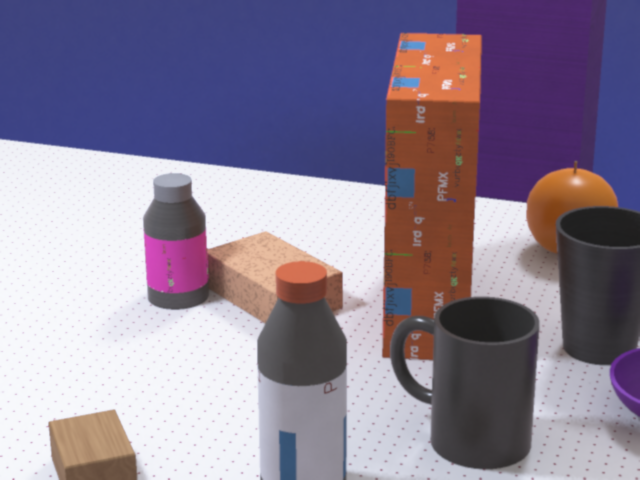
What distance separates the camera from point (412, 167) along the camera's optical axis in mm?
965

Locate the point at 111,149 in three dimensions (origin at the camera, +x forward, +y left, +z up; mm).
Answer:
(3241, 485, 210)

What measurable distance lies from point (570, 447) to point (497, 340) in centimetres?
8.5

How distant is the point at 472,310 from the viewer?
3.014 feet

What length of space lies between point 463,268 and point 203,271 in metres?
0.224

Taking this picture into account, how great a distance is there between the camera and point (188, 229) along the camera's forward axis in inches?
42.42

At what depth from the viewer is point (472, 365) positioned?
34.09 inches

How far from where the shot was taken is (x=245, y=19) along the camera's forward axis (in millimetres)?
4278

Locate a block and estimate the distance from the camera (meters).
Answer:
(92,448), 0.865 meters

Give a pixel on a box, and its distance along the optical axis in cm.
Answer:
(429, 180), 96.7 cm

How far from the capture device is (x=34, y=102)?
11.668 feet

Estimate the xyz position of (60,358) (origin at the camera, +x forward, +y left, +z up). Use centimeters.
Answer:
(103.1, 19.2, -8.8)

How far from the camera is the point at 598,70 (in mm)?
2424

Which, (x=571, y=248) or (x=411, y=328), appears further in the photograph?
(x=571, y=248)

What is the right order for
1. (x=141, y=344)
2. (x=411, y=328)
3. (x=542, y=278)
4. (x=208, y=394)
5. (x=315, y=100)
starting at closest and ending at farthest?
(x=411, y=328), (x=208, y=394), (x=141, y=344), (x=542, y=278), (x=315, y=100)

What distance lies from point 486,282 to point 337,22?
317.5 cm

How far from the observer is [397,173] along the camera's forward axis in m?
0.968

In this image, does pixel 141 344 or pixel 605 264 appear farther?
pixel 141 344

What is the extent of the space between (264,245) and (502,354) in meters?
0.323
